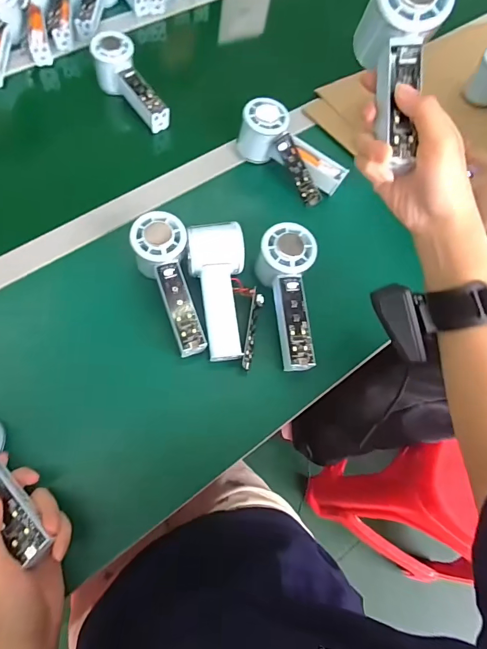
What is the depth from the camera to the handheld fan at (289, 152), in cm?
48.9
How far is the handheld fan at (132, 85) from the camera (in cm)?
54.3
